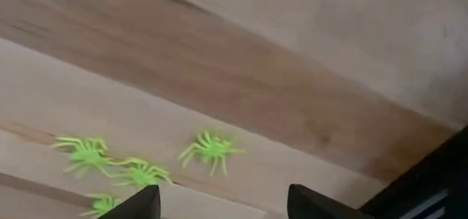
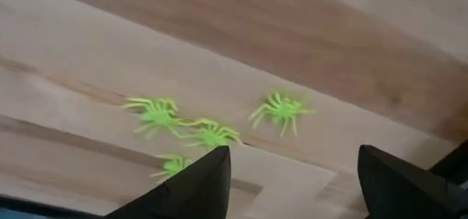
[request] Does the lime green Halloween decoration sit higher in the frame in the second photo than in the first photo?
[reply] Yes.
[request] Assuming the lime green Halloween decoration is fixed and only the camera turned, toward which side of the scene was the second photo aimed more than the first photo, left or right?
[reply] Left.
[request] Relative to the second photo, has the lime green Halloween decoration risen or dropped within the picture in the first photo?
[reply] Dropped.
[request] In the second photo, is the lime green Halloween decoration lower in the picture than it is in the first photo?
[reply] No.
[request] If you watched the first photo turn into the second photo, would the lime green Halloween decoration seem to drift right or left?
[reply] Right.
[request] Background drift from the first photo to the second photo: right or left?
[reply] Right.
